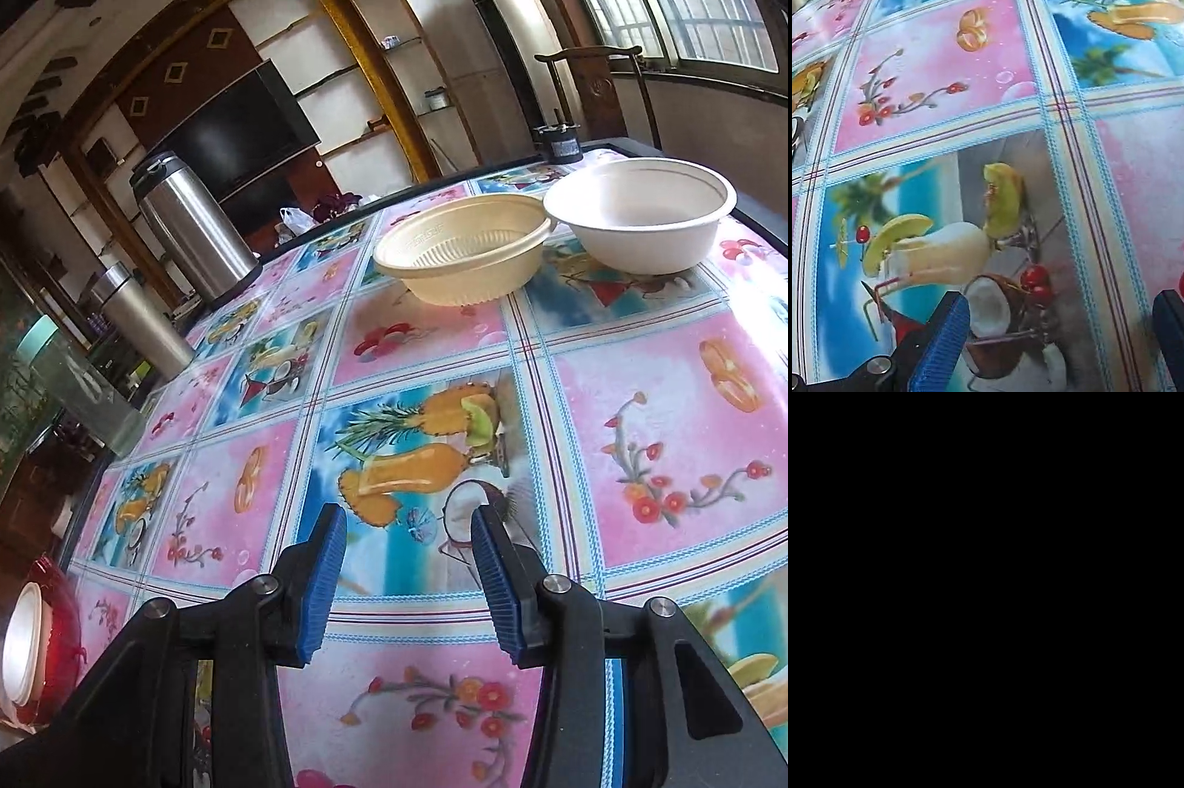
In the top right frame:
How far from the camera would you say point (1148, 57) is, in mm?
approximately 173 millimeters

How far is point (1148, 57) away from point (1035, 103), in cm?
approximately 7.5 centimeters

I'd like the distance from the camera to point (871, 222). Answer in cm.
approximately 16.5 centimeters

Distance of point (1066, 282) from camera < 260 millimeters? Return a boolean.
true

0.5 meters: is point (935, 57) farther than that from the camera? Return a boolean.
false

